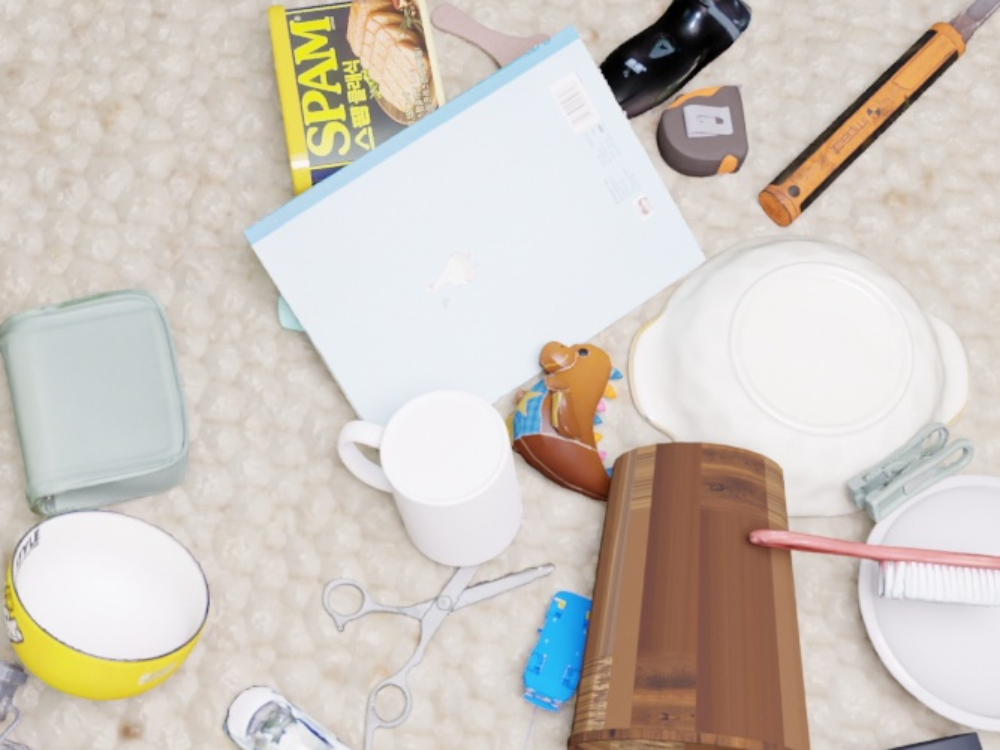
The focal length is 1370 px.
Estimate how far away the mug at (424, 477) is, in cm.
82.0
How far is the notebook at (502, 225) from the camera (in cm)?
87.4
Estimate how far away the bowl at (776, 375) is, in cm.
85.8
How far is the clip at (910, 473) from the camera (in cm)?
81.8
